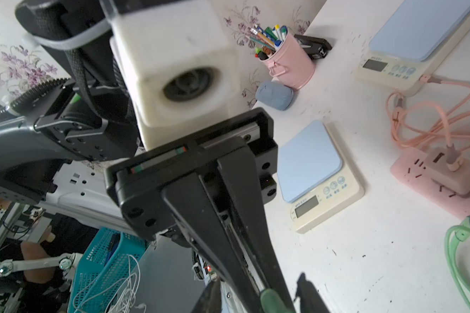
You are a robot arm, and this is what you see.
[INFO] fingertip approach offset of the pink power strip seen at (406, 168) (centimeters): 22
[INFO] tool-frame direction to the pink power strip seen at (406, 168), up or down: down
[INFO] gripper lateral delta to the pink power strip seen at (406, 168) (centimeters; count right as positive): 20
